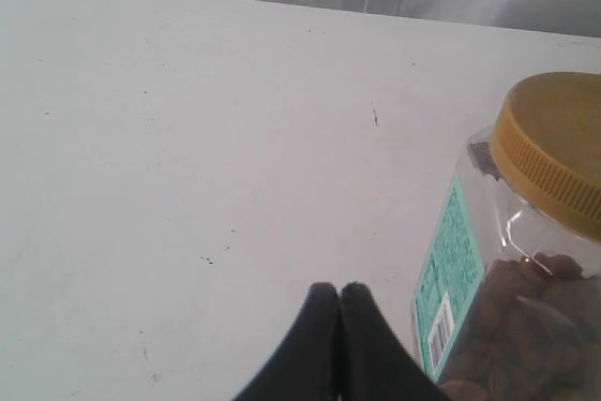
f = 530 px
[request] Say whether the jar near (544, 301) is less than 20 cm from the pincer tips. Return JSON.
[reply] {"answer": true}
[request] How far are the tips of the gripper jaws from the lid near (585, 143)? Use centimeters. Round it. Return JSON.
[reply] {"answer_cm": 11}
